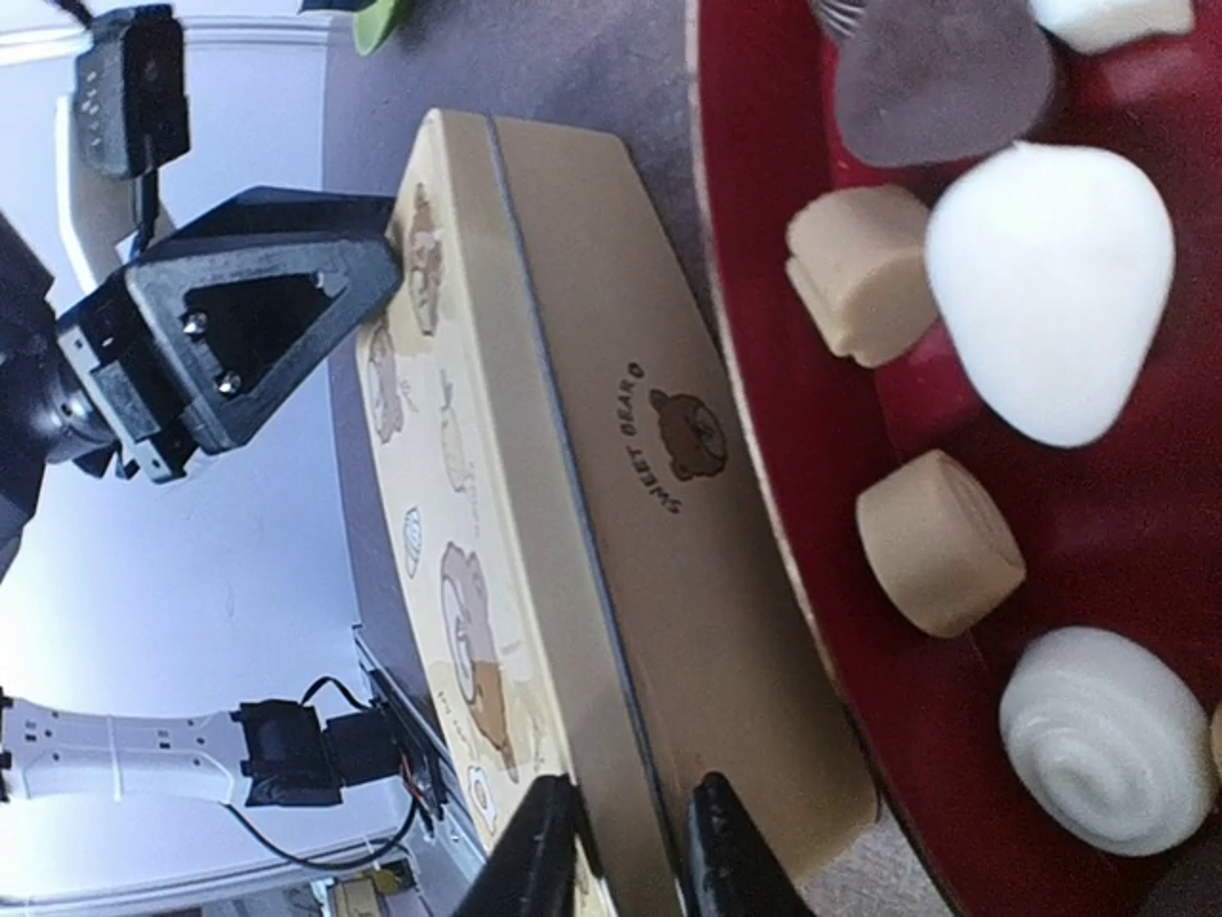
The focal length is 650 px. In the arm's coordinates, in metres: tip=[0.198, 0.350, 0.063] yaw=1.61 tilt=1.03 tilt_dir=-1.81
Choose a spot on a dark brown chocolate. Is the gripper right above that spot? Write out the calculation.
Dark brown chocolate: pixel (944, 81)
Going straight down, the gripper lands at: (630, 800)
Offset right in the image ≈ 0.029 m
Offset up in the image ≈ 0.104 m
Image right, in the arm's axes = (cos(yaw), sin(yaw)) = (cos(1.61), sin(1.61)) = (-0.039, 0.999)
Image up, in the arm's axes = (-sin(yaw), cos(yaw)) = (-0.999, -0.039)
Move = offset right · image right + offset up · image up = 0.029 · (-0.039, 0.999) + 0.104 · (-0.999, -0.039) = (-0.105, 0.025) m
Goal = tip + move = (0.198, 0.350) + (-0.105, 0.025) = (0.093, 0.375) m
Length of the move = √((-0.105)² + 0.025²) = 0.108 m
Lined up (within 0.02 m)? 0.108 ≥ 0.02, so no
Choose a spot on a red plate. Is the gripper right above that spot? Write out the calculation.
Red plate: pixel (1117, 516)
Going straight down, the gripper lands at: (630, 800)
Offset right in the image ≈ 0.047 m
Offset up in the image ≈ 0.047 m
Image right, in the arm's axes = (cos(yaw), sin(yaw)) = (cos(1.61), sin(1.61)) = (-0.039, 0.999)
Image up, in the arm's axes = (-sin(yaw), cos(yaw)) = (-0.999, -0.039)
Move = offset right · image right + offset up · image up = 0.047 · (-0.039, 0.999) + 0.047 · (-0.999, -0.039) = (-0.049, 0.045) m
Goal = tip + move = (0.198, 0.350) + (-0.049, 0.045) = (0.149, 0.395) m
Length of the move = √((-0.049)² + 0.045²) = 0.067 m
Lined up (within 0.02 m)? 0.067 ≥ 0.02, so no
